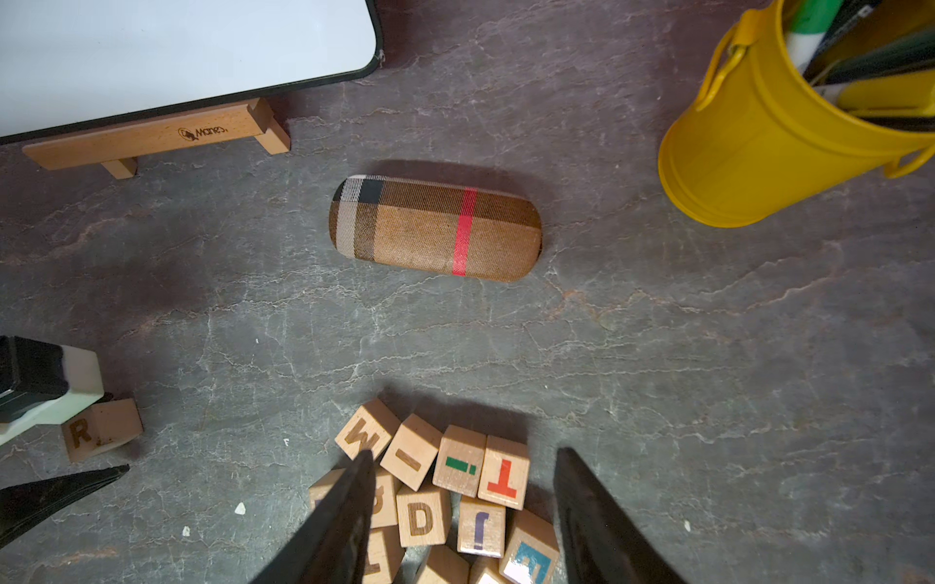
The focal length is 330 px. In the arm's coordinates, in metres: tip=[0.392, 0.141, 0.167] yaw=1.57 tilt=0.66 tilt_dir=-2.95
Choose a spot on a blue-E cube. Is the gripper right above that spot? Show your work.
Blue-E cube: pixel (532, 561)
Going straight down, the gripper lands at: (493, 400)
Offset right in the image ≈ 0.025 m
Offset up in the image ≈ -0.087 m
Image right, in the arm's axes = (cos(yaw), sin(yaw)) = (cos(1.57), sin(1.57)) = (0.001, 1.000)
Image up, in the arm's axes = (-sin(yaw), cos(yaw)) = (-1.000, 0.001)
Move = offset right · image right + offset up · image up = 0.025 · (0.001, 1.000) + (-0.087) · (-1.000, 0.001) = (0.087, 0.025) m
Target = tip + move = (0.392, 0.141) + (0.087, 0.025) = (0.479, 0.166) m
Distance to move = √(0.087² + 0.025²) = 0.091 m
Lined up (within 0.02 m)? 0.091 ≥ 0.02, so no
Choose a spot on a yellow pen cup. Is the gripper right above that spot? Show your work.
Yellow pen cup: pixel (758, 142)
Going straight down, the gripper lands at: (493, 400)
Offset right in the image ≈ 0.142 m
Offset up in the image ≈ 0.133 m
Image right, in the arm's axes = (cos(yaw), sin(yaw)) = (cos(1.57), sin(1.57)) = (0.001, 1.000)
Image up, in the arm's axes = (-sin(yaw), cos(yaw)) = (-1.000, 0.001)
Move = offset right · image right + offset up · image up = 0.142 · (0.001, 1.000) + 0.133 · (-1.000, 0.001) = (-0.133, 0.142) m
Target = tip + move = (0.392, 0.141) + (-0.133, 0.142) = (0.259, 0.283) m
Distance to move = √((-0.133)² + 0.142²) = 0.195 m
Lined up (within 0.02 m)? 0.195 ≥ 0.02, so no
